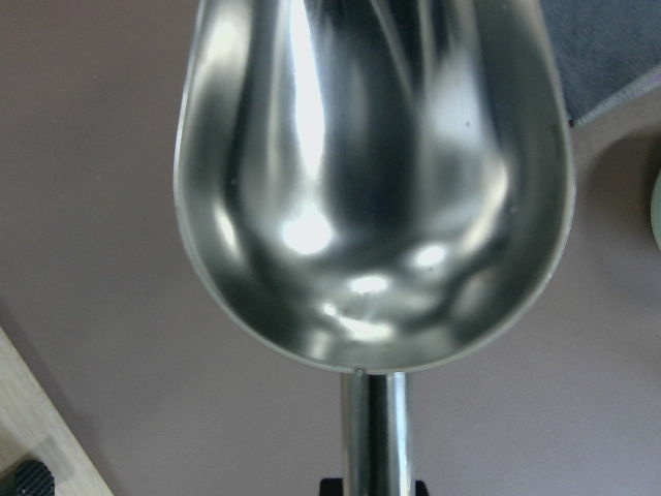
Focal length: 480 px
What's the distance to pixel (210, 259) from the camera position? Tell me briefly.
The estimated depth of pixel (210, 259) from the camera is 0.138 metres.
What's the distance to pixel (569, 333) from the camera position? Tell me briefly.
The estimated depth of pixel (569, 333) from the camera is 0.354 metres.
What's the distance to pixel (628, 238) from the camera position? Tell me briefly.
The estimated depth of pixel (628, 238) from the camera is 0.352 metres.
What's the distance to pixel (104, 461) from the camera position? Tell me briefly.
The estimated depth of pixel (104, 461) from the camera is 0.337 metres.
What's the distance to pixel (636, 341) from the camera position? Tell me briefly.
The estimated depth of pixel (636, 341) from the camera is 0.358 metres.
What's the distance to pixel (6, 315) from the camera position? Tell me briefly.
The estimated depth of pixel (6, 315) from the camera is 0.326 metres.
